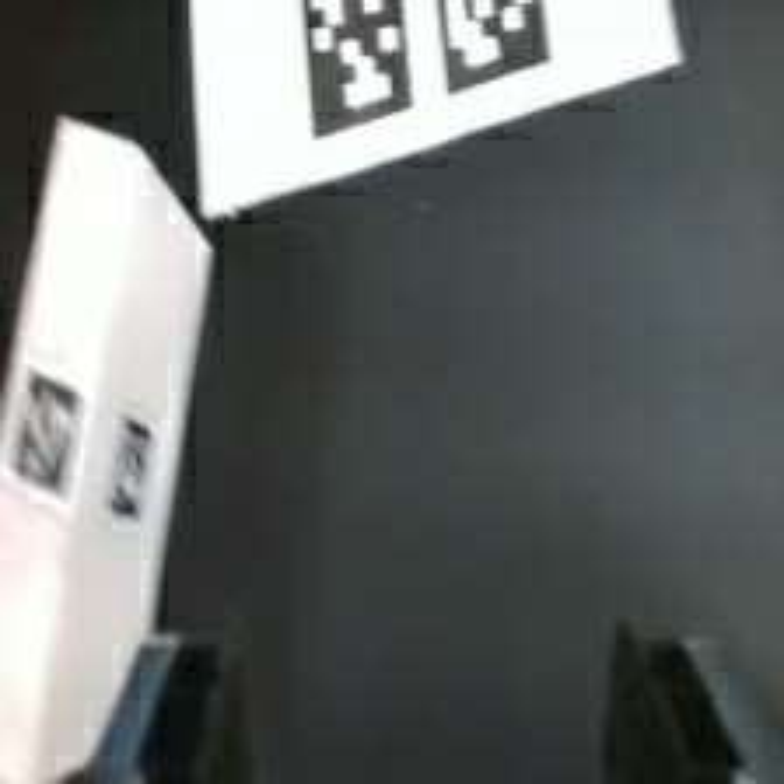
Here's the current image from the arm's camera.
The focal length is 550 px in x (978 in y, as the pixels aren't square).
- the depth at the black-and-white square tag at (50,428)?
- 7.0 inches
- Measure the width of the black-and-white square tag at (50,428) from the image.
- 0.8 inches
